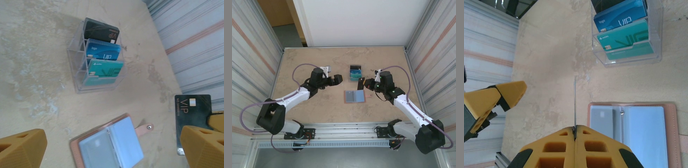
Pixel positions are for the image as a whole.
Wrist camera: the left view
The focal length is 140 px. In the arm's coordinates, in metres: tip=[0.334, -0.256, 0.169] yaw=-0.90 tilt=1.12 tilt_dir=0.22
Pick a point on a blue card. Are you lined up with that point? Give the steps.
Blue card: at (103, 50)
Going straight down, the gripper lands at: (42, 143)
Error right in the image: about 0.059 m
Error up in the image: about 0.170 m
Image right, in the arm's axes = (cos(yaw), sin(yaw)) = (cos(-0.90), sin(-0.90)) = (0.622, -0.783)
Image up, in the arm's axes = (-sin(yaw), cos(yaw)) = (0.783, 0.622)
Move = error right * image right + error up * image up = 0.059 * (0.622, -0.783) + 0.170 * (0.783, 0.622) = (0.170, 0.060) m
New position = tip + move = (0.334, -0.256) + (0.170, 0.060) = (0.504, -0.196) m
Length of the move = sqrt(0.170^2 + 0.060^2) = 0.180 m
Lined up (within 0.02 m)? 0.180 >= 0.02, so no
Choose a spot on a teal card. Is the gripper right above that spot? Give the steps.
Teal card: at (105, 67)
Going straight down, the gripper lands at: (42, 143)
Error right in the image: about 0.075 m
Error up in the image: about 0.141 m
Image right, in the arm's axes = (cos(yaw), sin(yaw)) = (cos(-0.90), sin(-0.90)) = (0.622, -0.783)
Image up, in the arm's axes = (-sin(yaw), cos(yaw)) = (0.783, 0.622)
Move = error right * image right + error up * image up = 0.075 * (0.622, -0.783) + 0.141 * (0.783, 0.622) = (0.157, 0.029) m
New position = tip + move = (0.334, -0.256) + (0.157, 0.029) = (0.491, -0.227) m
Length of the move = sqrt(0.157^2 + 0.029^2) = 0.160 m
Lined up (within 0.02 m)? 0.160 >= 0.02, so no
